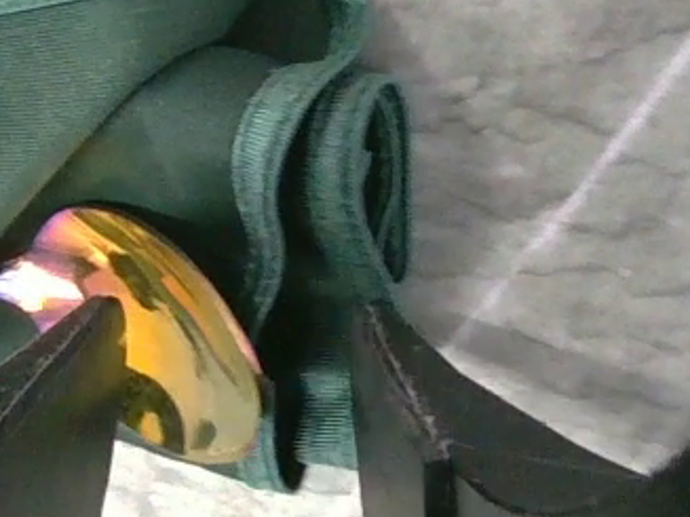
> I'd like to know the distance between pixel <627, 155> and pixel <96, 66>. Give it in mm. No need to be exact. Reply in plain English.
Just about 79 mm.
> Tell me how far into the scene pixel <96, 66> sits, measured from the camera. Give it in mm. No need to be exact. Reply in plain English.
I'd estimate 133 mm.
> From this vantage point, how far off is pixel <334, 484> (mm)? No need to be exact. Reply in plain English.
177 mm from the camera.
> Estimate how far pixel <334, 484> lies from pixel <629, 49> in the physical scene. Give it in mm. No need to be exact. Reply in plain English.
Straight line: 95 mm.
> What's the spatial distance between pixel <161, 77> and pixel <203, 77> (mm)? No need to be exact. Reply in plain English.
~7 mm
